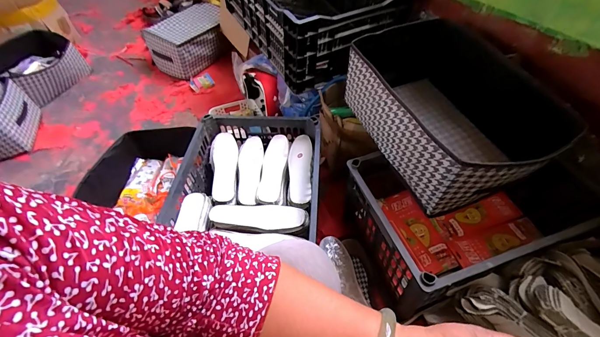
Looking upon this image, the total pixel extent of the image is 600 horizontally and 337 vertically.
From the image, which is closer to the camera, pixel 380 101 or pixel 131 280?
pixel 131 280

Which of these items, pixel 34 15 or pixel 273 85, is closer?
pixel 273 85

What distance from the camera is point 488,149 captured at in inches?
29.85

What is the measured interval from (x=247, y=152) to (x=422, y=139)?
51.0 centimetres

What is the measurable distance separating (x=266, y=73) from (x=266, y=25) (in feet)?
0.93

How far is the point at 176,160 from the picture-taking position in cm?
109.9

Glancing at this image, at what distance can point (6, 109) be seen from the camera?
127.6cm

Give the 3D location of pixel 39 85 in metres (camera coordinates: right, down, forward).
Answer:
(-1.374, -0.437, 1.591)

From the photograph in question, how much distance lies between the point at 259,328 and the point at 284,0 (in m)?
1.31

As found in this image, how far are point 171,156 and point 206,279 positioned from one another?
90.3cm

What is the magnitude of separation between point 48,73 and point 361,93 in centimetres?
174.4

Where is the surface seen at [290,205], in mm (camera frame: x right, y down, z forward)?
(-25, 93, 761)

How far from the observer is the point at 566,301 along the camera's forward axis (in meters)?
0.57

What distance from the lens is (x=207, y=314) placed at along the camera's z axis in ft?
0.94

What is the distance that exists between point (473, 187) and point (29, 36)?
2.34 m

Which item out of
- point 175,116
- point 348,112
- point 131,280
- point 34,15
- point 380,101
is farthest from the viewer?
point 34,15

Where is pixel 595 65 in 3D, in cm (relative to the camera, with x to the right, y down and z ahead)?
(60.8, -21.2, 62.1)

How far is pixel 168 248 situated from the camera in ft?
0.88

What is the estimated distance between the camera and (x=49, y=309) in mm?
174

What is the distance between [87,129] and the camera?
1370 mm

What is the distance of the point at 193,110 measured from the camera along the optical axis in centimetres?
136.2

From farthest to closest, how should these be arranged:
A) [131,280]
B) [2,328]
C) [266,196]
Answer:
[266,196], [131,280], [2,328]

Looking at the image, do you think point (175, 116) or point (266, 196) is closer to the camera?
point (266, 196)
